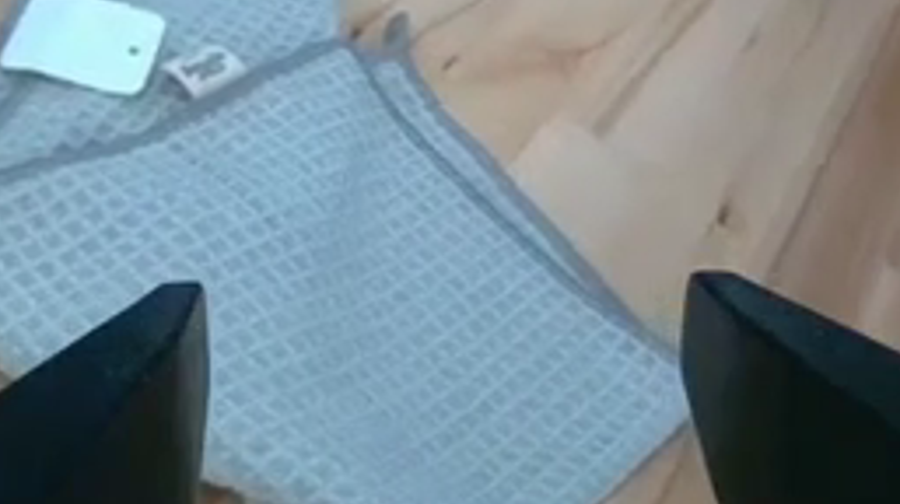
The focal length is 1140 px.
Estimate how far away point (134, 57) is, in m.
0.39
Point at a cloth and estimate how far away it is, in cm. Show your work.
Location: (446, 397)
Edges: (52, 81), (620, 479)
Size in pixels = sqrt((620 - 52)^2 + (479 - 81)^2) = 694 px
True size: about 21.8 cm
Depth = focal length * true size / size in pixels = 1140 * 21.8 / 694 = 35.8 cm
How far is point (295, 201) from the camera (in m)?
0.35
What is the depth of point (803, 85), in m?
0.50
